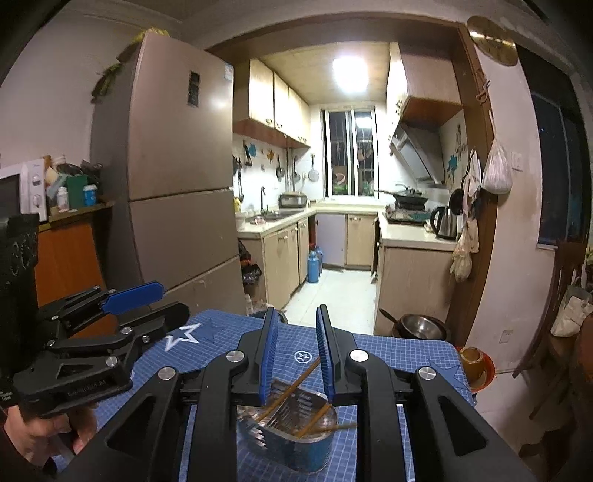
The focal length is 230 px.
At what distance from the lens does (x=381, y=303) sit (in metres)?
1.40

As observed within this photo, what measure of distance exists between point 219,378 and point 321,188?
10.820 ft

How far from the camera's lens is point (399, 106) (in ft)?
4.14

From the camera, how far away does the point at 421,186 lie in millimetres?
2066

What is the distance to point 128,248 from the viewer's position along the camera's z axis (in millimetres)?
666

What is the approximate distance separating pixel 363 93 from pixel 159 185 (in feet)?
9.07

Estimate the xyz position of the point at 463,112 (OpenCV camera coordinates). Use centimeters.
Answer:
(104.9, -87.3, 92.8)

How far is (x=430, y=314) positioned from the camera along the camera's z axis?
4.295ft

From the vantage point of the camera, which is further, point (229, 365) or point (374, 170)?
point (374, 170)

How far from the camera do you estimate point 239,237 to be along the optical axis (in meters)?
1.61

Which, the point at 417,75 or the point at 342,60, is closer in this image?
the point at 417,75

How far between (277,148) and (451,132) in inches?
87.28

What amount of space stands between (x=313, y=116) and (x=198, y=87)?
2.60 meters

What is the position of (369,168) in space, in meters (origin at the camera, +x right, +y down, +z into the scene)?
(1.067, -1.216, 3.026)

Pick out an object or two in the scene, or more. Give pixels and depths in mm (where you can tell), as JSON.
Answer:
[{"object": "chair", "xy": [555, 319]}, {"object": "fridge", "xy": [178, 207], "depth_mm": 779}]

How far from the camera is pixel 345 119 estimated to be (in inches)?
112.66

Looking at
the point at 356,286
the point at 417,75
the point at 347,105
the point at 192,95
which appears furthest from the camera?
the point at 347,105

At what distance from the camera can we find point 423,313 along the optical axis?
4.341 feet
